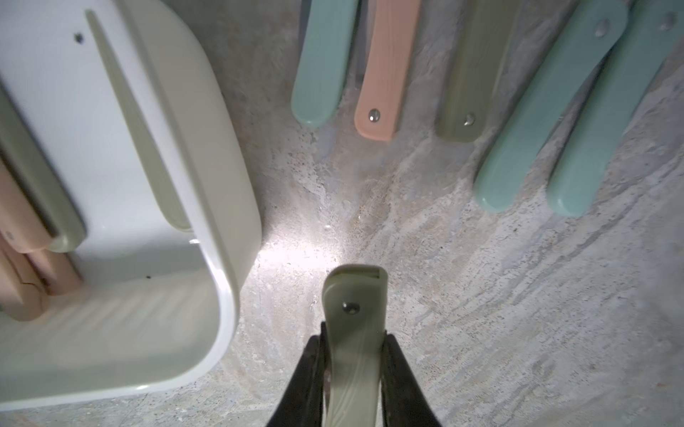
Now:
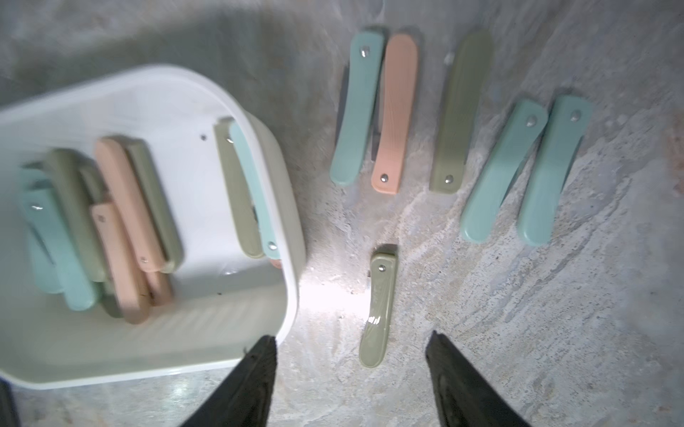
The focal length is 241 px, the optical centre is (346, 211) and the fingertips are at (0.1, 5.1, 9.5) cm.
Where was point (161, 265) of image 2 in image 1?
[44, 242]
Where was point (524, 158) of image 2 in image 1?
[579, 89]
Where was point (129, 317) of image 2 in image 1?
[13, 312]
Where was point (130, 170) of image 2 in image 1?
out of view
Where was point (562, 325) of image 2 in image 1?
[577, 307]
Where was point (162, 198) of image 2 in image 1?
[31, 144]
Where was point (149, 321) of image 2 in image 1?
[48, 316]
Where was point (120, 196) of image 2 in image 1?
out of view
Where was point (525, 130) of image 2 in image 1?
[590, 43]
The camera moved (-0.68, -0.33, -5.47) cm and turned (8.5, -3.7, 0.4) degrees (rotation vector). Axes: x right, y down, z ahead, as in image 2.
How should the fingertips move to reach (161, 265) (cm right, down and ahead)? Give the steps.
Match in image 1: (44, 242)
Lens distortion: small
Corrected for the turn = (44, 242) rotated by (-8.5, 3.7, -0.4) degrees = (73, 278)
Shift in x = 73 - 161 = -88 px
Pixels from centre = 73 - 346 = -273 px
Depth = (focal length * move right - pixels from centre * move ahead) / shift = (241 * (-0.68) - (-273) * (-5.47)) / (-88) = (-163.88 - 1493.31) / (-88) = -1657.19 / (-88) = 18.8 cm
Right of the camera: about -14.5 cm
Down from the camera: about 4.0 cm
Offset = (right, down, depth) - fingertips = (-14.5, 4.0, 18.8) - (0.1, 5.1, 9.5) = (-14.6, -1.1, 9.3) cm
Would the fingertips close on that exact spot? no
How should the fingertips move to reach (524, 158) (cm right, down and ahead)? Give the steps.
Match in image 1: (579, 89)
Lens distortion: small
Corrected for the turn = (579, 89) rotated by (-8.5, 3.7, -0.4) degrees = (594, 123)
Shift in x = 594 - 524 = 70 px
Pixels from centre = 594 - 346 = 248 px
Depth = (focal length * move right - pixels from centre * move ahead) / shift = (241 * (-0.68) - 248 * (-5.47)) / 70 = (-163.88 - (-1356.56)) / 70 = 1192.68 / 70 = 17.0 cm
Right of the camera: about 12.6 cm
Down from the camera: about -3.5 cm
Offset = (right, down, depth) - fingertips = (12.6, -3.5, 17.0) - (0.1, 5.1, 9.5) = (12.5, -8.6, 7.5) cm
Would the fingertips close on that exact spot? no
